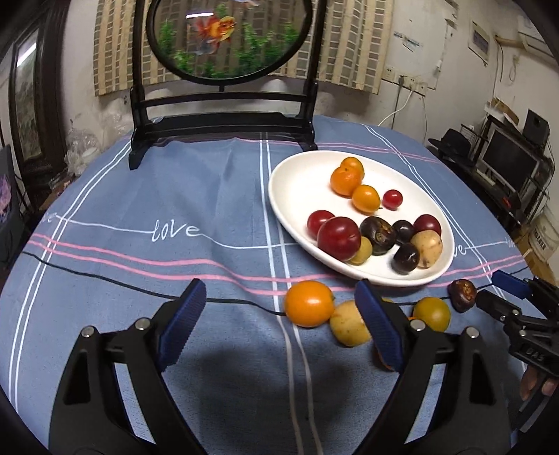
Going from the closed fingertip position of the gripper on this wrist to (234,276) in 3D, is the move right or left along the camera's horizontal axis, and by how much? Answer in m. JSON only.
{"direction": "left", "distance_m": 0.039}

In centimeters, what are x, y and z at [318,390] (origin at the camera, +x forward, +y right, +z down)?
(11.9, 2.9, 12.2)

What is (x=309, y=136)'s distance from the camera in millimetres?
382

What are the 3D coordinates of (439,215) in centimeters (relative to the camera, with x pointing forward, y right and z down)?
(25.0, 23.4, -0.9)

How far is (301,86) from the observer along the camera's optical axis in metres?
0.888

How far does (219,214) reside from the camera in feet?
0.797

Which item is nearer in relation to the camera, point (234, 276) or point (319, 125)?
point (234, 276)

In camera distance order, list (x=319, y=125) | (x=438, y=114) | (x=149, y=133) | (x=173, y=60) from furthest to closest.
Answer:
(x=438, y=114)
(x=319, y=125)
(x=149, y=133)
(x=173, y=60)

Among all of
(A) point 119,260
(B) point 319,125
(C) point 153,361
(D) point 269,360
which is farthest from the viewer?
(B) point 319,125

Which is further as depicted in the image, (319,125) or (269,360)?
(319,125)

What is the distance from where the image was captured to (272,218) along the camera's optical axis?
0.795 ft

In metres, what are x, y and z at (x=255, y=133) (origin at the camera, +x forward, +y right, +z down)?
(0.446, -0.053, -0.196)

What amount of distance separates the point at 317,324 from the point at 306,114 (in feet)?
1.234

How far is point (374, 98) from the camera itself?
0.923 metres

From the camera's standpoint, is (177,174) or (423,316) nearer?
(423,316)

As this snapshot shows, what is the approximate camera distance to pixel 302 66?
2.458 ft

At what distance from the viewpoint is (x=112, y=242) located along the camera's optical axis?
0.616 ft

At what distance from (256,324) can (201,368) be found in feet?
0.183

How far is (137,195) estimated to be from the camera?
0.255 meters

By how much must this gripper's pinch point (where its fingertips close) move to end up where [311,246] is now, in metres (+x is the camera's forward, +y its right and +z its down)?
(0.045, 0.027, -0.014)

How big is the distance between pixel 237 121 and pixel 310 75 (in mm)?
168

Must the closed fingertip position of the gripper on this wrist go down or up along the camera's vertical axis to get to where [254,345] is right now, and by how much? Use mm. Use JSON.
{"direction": "down", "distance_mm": 57}

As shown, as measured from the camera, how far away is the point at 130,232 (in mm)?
203

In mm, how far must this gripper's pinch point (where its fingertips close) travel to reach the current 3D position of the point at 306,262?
76

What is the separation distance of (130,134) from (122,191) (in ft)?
0.856

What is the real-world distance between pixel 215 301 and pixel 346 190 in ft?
0.702

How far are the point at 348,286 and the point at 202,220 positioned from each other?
168mm
